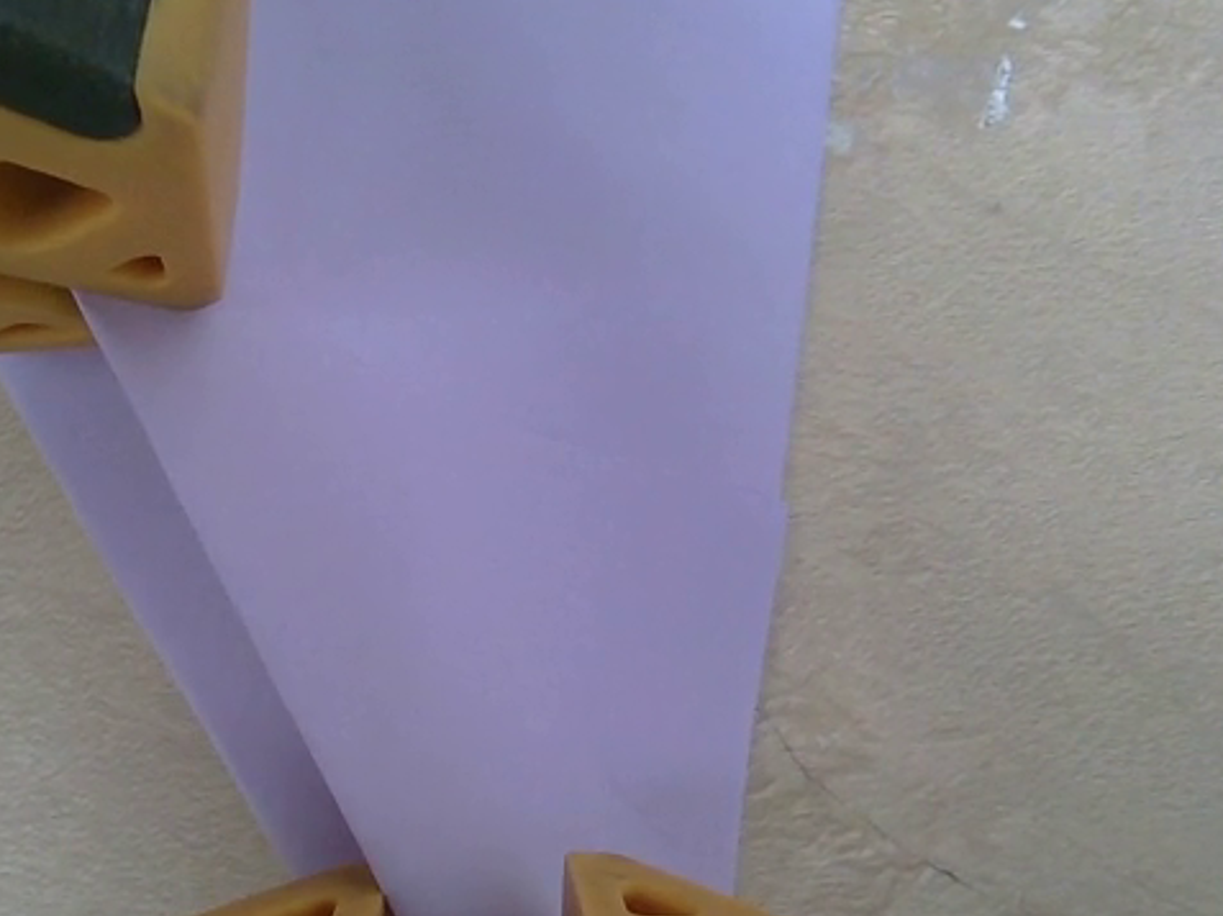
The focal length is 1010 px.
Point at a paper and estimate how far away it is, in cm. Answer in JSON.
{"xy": [462, 450], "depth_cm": 11.7}
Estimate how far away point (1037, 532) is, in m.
0.127
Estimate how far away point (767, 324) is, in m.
0.128
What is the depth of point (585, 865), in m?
0.088
